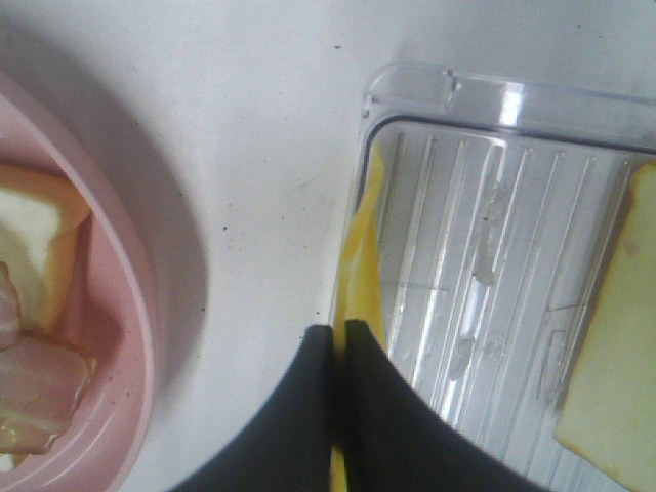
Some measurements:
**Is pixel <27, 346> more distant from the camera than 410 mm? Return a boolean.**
False

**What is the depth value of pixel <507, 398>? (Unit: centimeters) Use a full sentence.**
The camera sees pixel <507, 398> at a depth of 20.4 cm.

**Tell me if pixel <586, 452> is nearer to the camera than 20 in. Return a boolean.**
True

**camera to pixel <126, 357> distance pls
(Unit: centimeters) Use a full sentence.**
Seen from the camera, pixel <126, 357> lies at a depth of 19.3 cm.

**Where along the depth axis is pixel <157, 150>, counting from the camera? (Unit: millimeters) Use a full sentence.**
Pixel <157, 150> is at a depth of 175 mm.

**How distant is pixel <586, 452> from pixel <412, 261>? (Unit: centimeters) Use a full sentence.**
Taking depth into account, pixel <412, 261> and pixel <586, 452> are 9.1 cm apart.

